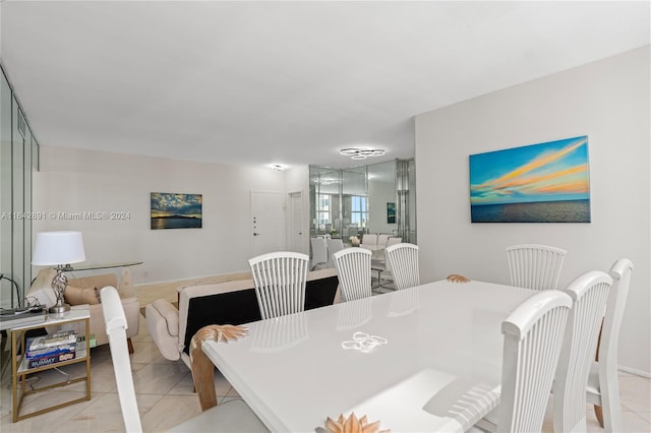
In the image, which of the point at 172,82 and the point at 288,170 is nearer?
the point at 172,82

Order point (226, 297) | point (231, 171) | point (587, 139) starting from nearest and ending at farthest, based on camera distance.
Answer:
1. point (226, 297)
2. point (587, 139)
3. point (231, 171)

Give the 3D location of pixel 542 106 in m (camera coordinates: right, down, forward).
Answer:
(2.02, -1.03, 2.96)

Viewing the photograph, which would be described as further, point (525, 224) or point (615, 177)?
point (525, 224)

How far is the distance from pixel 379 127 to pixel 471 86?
1486 mm

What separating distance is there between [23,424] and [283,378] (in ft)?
7.05

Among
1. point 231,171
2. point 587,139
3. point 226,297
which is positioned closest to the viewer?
point 226,297

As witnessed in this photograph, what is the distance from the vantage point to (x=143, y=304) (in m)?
4.77

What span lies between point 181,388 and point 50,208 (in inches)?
187

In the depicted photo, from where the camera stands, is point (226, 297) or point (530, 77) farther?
point (530, 77)

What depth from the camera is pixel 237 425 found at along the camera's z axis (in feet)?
3.92

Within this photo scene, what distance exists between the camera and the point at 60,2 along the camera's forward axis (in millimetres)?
1873

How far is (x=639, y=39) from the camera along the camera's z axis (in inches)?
92.7

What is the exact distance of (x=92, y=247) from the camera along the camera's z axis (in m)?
5.64

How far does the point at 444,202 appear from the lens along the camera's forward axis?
3756 millimetres

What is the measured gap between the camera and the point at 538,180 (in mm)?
2951

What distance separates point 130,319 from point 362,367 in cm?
267

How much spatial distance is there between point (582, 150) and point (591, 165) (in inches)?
5.5

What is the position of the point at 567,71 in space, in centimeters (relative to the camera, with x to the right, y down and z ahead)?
(213, -128, 281)

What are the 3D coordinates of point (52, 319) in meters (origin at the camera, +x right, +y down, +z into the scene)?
(-1.95, 0.74, 2.27)

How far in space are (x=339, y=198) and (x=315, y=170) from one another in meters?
0.88

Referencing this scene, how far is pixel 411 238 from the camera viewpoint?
21.7 feet

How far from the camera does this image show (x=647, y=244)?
2.44 meters
